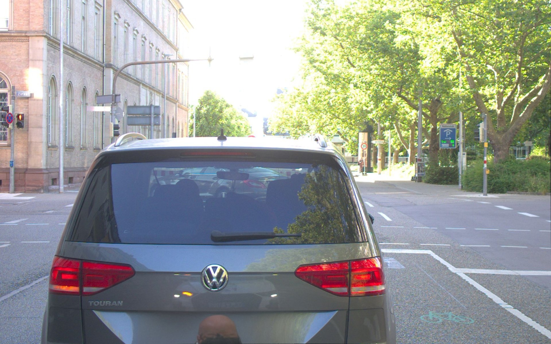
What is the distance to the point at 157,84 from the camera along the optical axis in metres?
62.0

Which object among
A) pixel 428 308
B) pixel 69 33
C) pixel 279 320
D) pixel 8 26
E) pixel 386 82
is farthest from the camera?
pixel 386 82

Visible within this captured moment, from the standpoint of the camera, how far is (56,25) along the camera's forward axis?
123ft

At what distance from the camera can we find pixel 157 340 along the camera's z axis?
4.25 m

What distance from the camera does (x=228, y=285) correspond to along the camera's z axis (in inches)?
172

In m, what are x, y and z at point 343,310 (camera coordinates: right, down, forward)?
(0.32, 0.64, 4.47)

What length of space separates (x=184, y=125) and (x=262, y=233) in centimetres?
7455

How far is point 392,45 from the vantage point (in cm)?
5733

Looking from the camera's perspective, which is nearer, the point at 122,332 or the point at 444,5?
the point at 122,332

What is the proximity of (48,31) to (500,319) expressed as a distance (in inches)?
1182

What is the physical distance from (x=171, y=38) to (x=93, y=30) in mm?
25393

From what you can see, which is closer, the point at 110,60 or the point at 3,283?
the point at 3,283

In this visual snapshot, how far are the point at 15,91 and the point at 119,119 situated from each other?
12.3 metres

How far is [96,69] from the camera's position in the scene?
45.5 meters

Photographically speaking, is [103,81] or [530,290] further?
[103,81]

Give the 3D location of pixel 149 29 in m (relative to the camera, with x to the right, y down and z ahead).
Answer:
(-7.51, -8.34, 59.52)

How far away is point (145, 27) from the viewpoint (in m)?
57.5

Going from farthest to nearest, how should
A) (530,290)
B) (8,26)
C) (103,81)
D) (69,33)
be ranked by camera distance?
1. (103,81)
2. (69,33)
3. (8,26)
4. (530,290)

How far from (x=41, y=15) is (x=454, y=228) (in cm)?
2134

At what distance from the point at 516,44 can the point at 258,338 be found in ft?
123

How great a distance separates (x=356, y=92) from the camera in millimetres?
78477

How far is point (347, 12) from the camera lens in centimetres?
6482

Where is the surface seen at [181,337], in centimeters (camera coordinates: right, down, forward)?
(-41, 75, 437)
